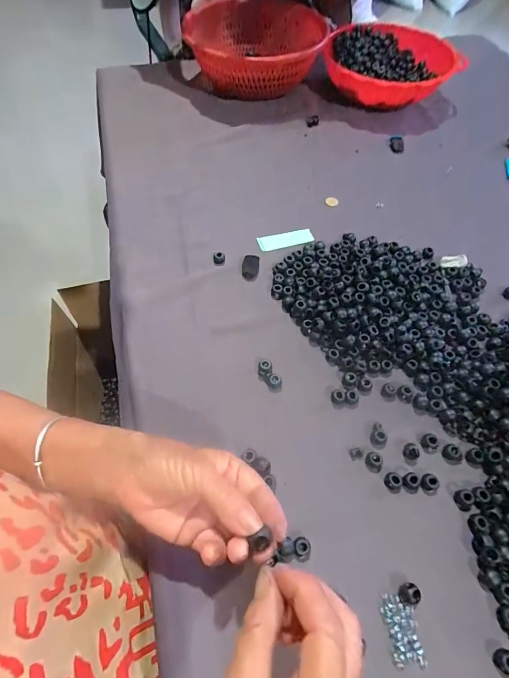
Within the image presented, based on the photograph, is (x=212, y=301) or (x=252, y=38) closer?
(x=212, y=301)

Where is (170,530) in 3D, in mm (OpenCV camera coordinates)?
(-61, 139, 256)

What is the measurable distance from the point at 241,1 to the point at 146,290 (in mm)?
649

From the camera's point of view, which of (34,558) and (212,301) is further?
(212,301)

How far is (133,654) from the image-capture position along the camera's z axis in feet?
0.889

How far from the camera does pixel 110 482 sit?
255mm

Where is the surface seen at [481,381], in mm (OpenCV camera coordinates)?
(243, 46, 376)

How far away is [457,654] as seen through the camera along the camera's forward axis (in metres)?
0.277

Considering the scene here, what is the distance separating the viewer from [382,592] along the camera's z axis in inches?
11.74

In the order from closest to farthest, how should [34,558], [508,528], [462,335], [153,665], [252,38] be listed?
1. [34,558]
2. [153,665]
3. [508,528]
4. [462,335]
5. [252,38]

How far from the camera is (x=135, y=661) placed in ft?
0.877

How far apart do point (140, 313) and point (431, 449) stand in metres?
0.354

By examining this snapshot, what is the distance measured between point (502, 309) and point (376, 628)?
1.256ft

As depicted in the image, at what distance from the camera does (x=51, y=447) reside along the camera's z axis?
27.5 centimetres

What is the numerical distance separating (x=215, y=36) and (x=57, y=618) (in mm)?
925

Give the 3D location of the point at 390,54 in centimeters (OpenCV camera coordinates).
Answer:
(26.8, -56.1, 69.0)

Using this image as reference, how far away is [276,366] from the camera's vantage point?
40.5cm

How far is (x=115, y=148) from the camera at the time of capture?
2.436ft

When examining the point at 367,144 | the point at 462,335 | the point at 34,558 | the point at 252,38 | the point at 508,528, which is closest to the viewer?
the point at 34,558

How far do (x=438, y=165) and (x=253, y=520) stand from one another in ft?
2.065

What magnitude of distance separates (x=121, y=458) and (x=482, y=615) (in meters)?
0.319

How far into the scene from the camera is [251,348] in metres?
0.414

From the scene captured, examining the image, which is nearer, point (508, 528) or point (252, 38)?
point (508, 528)
